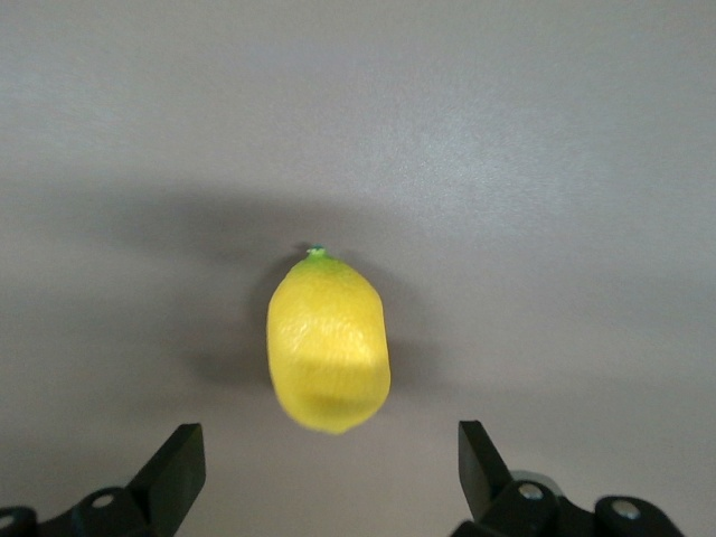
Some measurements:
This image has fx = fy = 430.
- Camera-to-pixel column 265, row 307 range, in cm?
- 23.3 cm.
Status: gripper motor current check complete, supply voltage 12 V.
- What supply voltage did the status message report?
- The reported supply voltage is 12 V.
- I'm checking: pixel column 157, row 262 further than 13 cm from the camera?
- Yes.
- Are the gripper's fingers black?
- Yes, they are black.
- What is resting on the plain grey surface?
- A yellow lemon is resting on the grey surface.
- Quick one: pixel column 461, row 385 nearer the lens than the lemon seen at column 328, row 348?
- No.
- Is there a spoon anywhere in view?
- No, there is no spoon in view.
